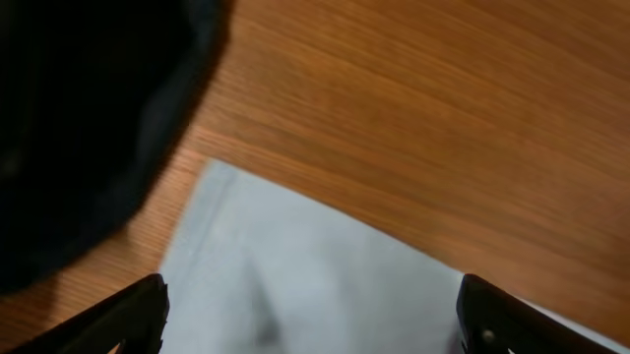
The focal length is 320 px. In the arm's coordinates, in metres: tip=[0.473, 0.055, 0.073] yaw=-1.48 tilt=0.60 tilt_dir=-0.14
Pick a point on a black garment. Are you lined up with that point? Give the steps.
Black garment: at (105, 60)
Spot straight below the gripper: (289, 257)
Error right in the image ≈ -0.086 m
Error up in the image ≈ 0.089 m
Image right, in the arm's axes = (cos(yaw), sin(yaw)) = (cos(-1.48), sin(-1.48)) = (0.091, -0.996)
Image up, in the arm's axes = (-sin(yaw), cos(yaw)) = (0.996, 0.091)
Move = error right * image right + error up * image up = -0.086 * (0.091, -0.996) + 0.089 * (0.996, 0.091) = (0.081, 0.094) m
New position = tip + move = (0.473, 0.055) + (0.081, 0.094) = (0.554, 0.149) m
Distance to move = sqrt(0.081^2 + 0.094^2) = 0.124 m
Lined up (within 0.02 m)? 0.124 >= 0.02, so no
